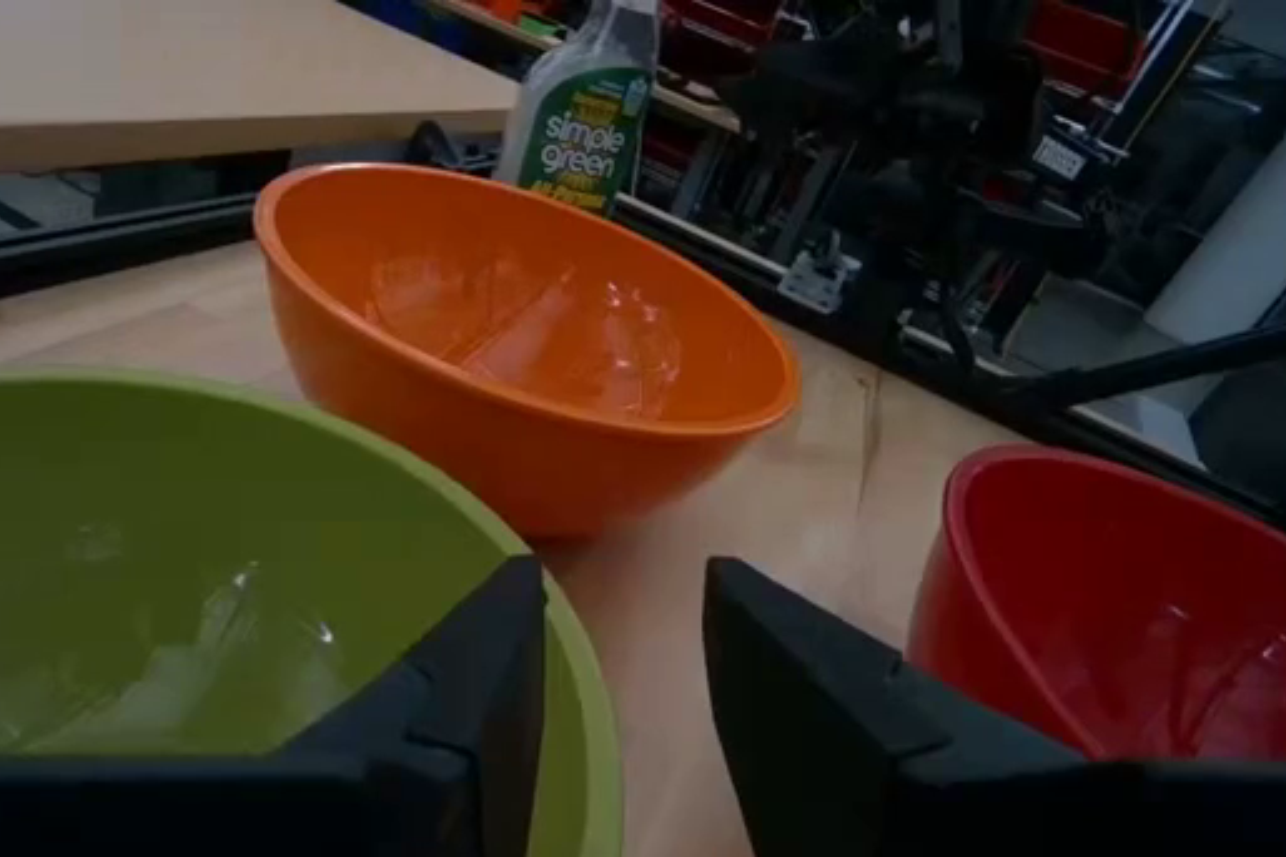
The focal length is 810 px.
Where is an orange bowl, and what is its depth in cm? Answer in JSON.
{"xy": [497, 327], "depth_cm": 41.7}
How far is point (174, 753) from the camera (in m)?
0.204
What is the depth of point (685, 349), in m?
0.394
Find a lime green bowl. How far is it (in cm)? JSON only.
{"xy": [101, 562], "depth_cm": 21.1}
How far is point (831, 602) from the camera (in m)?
0.377
